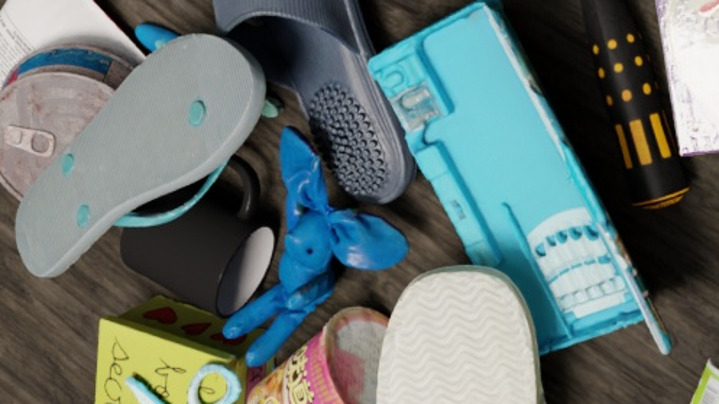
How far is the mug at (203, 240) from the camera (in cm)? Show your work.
Opposite edges: (124, 263), (257, 174)
Physical span ≈ 11.7 cm
Span in the image = √((257 − 124)² + (263 − 174)²) = 160 px
Focal length ≈ 1330 px
Depth = focal length × physical span / span in the image = 1330 × 11.7 / 160 = 97.3 cm
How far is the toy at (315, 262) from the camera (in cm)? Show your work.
Opposite edges: (383, 219), (245, 362)
Physical span ≈ 13.9 cm
Span in the image = √((383 − 245)² + (362 − 219)²) = 199 px
Depth = focal length × physical span / span in the image = 1330 × 13.9 / 199 = 92.9 cm
